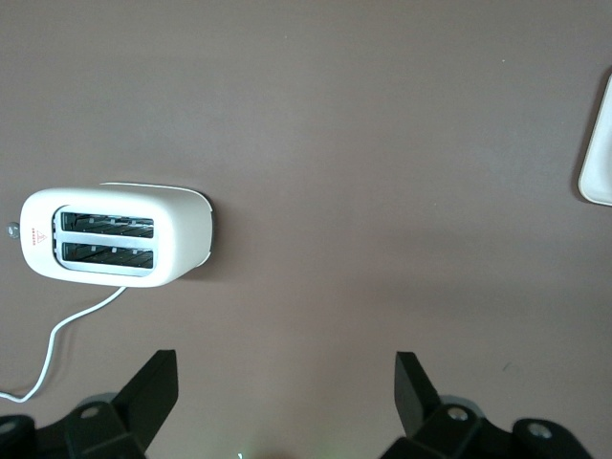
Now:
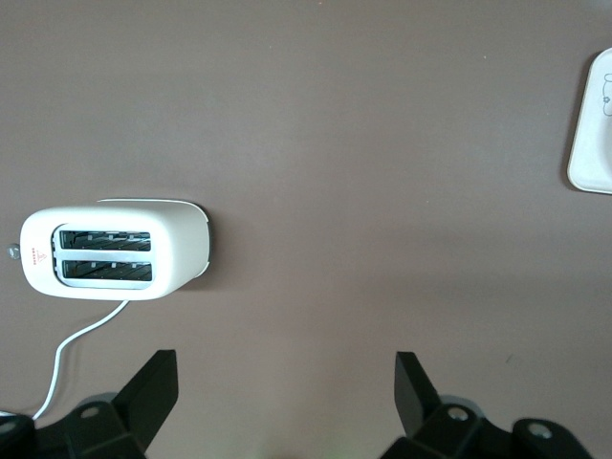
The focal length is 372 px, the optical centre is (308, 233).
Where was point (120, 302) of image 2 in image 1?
[118, 288]
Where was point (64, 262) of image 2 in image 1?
[64, 244]
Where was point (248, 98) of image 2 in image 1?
[259, 88]
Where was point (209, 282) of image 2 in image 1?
[210, 273]
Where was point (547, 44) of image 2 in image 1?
[567, 51]
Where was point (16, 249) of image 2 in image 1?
[16, 228]
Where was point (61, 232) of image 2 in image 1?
[63, 214]
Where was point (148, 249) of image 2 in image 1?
[151, 235]
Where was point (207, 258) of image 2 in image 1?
[208, 248]
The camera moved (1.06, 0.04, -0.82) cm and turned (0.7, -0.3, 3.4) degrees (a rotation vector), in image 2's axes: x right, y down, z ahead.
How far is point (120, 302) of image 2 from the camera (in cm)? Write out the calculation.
Same point in image 1: (118, 288)
Lens distortion: small
Corrected for the turn = (118, 288) rotated by (-0.7, 0.3, -3.4) degrees = (124, 304)
Shift in x = 124 - 120 = 4 px, too small to triangulate
Estimated depth ≈ 67.7 cm
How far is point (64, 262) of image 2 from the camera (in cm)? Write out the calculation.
Same point in image 1: (64, 244)
Lens distortion: small
Corrected for the turn = (64, 244) rotated by (-0.7, 0.3, -3.4) degrees = (68, 263)
Shift in x = 68 - 64 = 4 px, too small to triangulate
Estimated depth ≈ 52.1 cm
